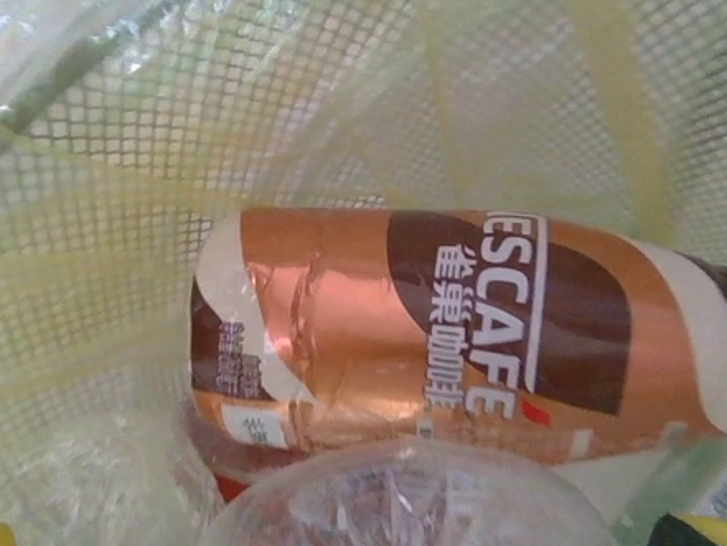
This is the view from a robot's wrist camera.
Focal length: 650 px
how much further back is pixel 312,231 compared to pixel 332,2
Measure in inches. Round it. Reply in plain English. Estimated 1 inch.
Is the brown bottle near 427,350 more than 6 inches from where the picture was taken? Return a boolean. false
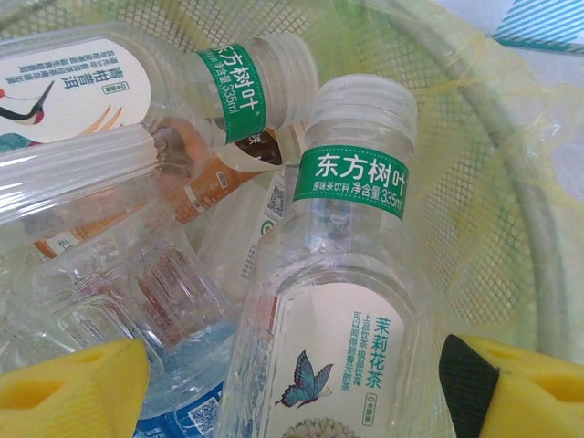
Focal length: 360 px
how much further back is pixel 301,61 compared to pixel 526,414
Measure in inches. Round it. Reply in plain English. Estimated 4 inches.
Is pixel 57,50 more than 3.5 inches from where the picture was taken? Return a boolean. true
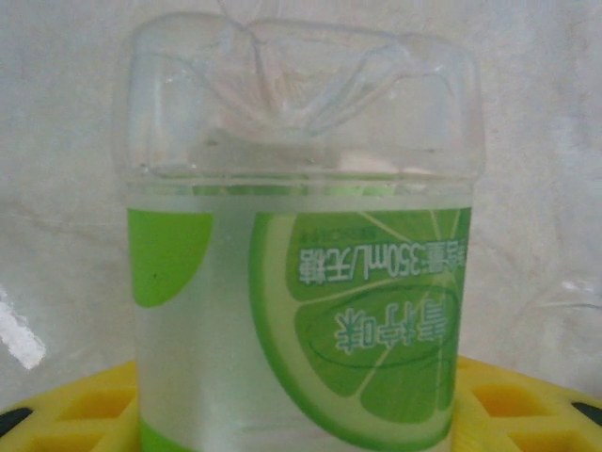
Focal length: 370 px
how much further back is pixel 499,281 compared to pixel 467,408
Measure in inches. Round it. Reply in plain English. Estimated 3 inches.
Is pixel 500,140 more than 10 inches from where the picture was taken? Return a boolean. false
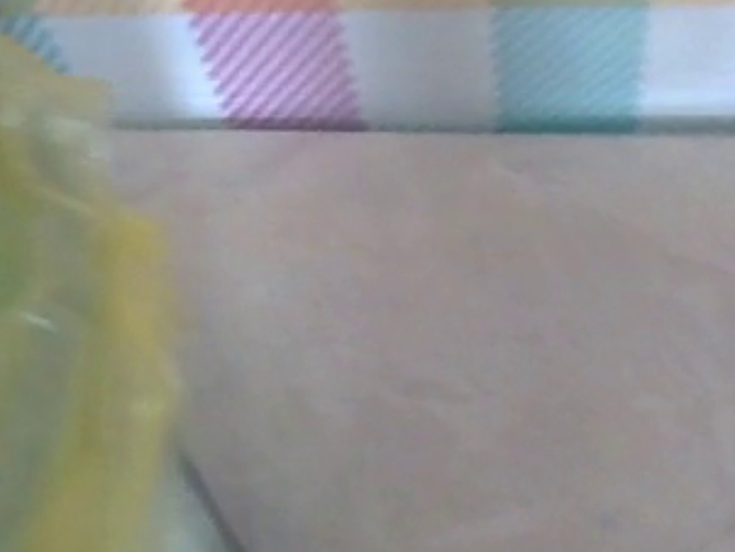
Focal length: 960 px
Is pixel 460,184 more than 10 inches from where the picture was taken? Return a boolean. true
